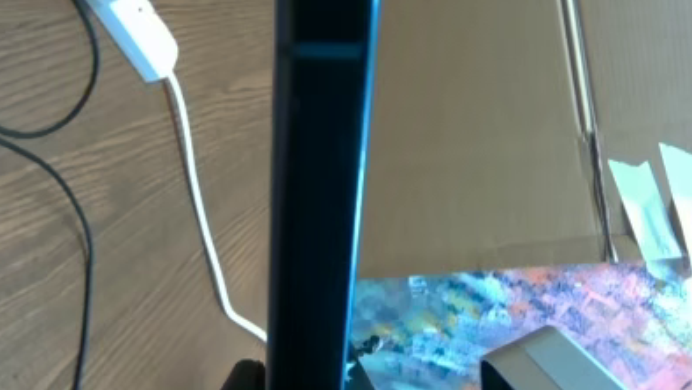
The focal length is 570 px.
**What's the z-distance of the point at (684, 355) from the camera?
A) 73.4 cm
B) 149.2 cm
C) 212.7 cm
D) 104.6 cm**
D

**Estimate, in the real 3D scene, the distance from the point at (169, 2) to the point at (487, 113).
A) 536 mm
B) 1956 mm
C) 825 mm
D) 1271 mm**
A

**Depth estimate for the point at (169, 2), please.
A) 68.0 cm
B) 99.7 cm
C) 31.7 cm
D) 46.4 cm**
A

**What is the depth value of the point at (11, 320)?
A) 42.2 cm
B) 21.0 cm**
A

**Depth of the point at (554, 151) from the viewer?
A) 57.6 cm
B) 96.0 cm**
B

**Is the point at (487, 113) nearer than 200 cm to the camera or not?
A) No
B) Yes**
B

